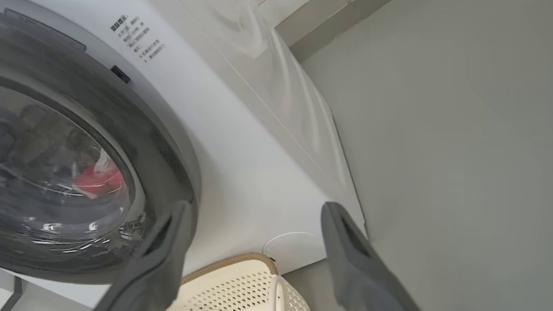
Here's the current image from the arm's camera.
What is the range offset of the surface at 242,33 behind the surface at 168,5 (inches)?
7.2
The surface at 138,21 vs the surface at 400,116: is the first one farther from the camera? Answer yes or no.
No.
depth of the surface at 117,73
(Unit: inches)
14.3
